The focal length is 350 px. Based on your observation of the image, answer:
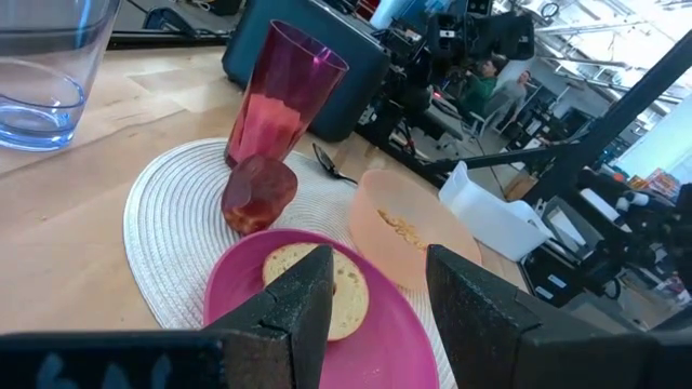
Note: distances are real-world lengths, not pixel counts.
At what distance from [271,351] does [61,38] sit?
0.293m

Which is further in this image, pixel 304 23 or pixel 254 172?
pixel 304 23

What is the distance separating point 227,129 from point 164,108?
0.077 m

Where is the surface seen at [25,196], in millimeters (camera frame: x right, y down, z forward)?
(-228, -1, 243)

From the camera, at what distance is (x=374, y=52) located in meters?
0.545

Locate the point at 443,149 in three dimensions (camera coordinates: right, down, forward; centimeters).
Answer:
(22.9, -11.6, 84.6)

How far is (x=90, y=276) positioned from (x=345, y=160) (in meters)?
0.436

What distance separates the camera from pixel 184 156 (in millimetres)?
368

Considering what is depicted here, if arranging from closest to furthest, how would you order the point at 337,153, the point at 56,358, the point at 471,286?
the point at 56,358 → the point at 471,286 → the point at 337,153

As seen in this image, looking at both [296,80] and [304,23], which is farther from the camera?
[304,23]

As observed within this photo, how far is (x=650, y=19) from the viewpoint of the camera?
3.786 metres

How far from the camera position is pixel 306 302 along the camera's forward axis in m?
0.068

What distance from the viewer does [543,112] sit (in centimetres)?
399.1

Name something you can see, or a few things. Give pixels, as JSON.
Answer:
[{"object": "plate", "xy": [243, 297]}]

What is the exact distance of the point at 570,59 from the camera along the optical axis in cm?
415.2

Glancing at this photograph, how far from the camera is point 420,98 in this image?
708 mm

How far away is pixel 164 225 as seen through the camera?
0.286 m

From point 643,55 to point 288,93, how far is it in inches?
199.76
